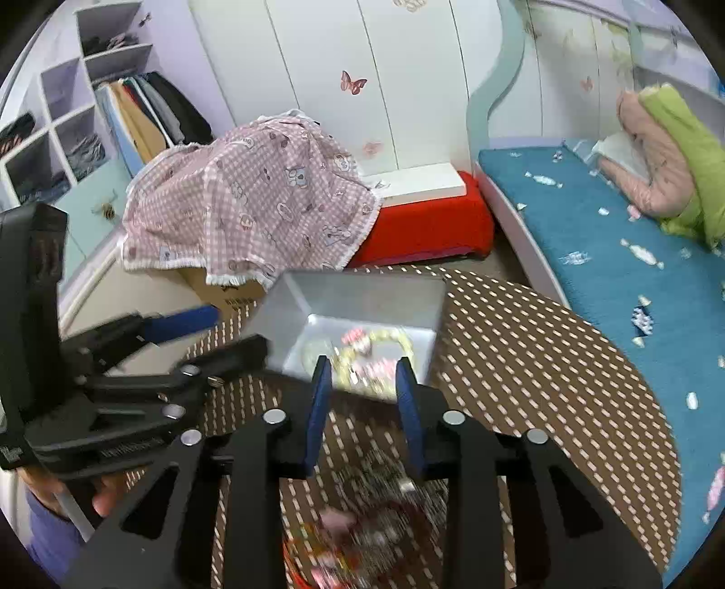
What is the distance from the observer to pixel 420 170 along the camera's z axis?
4.081 feet

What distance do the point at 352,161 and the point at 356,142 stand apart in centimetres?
23.8

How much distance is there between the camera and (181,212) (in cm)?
70.6

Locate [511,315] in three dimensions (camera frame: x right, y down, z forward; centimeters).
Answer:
(13.4, 1.8, 22.6)

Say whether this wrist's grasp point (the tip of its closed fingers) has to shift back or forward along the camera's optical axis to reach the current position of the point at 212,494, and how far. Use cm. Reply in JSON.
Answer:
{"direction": "back", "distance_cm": 7.6}

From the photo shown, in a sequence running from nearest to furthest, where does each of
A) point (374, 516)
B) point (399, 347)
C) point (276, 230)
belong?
point (374, 516) < point (399, 347) < point (276, 230)

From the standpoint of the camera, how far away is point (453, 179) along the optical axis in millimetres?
1097

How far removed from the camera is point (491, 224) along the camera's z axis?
111.9 centimetres

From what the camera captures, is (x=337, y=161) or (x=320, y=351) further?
(x=337, y=161)

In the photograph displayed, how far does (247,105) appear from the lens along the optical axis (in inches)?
41.68

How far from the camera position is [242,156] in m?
0.698

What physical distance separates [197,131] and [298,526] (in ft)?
4.726

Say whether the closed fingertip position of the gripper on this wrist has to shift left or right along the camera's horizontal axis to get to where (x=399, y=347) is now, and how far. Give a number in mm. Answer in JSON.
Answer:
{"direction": "right", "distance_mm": 31}

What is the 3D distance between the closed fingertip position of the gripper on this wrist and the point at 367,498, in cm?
10.4

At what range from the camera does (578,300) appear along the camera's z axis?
1.661ft

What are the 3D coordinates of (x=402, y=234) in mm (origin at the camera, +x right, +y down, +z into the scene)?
(175, -262, 1184)

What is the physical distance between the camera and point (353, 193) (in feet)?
3.633

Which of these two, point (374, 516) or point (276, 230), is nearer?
point (374, 516)

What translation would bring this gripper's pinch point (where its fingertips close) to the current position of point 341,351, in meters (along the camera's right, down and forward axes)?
(-0.019, 0.013, 0.115)

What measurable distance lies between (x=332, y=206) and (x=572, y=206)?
920mm

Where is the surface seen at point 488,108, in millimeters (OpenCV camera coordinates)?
(592, -877, 999)

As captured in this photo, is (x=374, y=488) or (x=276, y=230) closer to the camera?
(x=374, y=488)

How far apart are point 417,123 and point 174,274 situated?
1.252 metres

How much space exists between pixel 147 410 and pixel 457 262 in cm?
134.7

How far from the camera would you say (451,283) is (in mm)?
274

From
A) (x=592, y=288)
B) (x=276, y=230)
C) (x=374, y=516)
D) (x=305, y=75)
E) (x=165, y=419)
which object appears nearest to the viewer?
(x=165, y=419)

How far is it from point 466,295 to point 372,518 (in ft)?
0.684
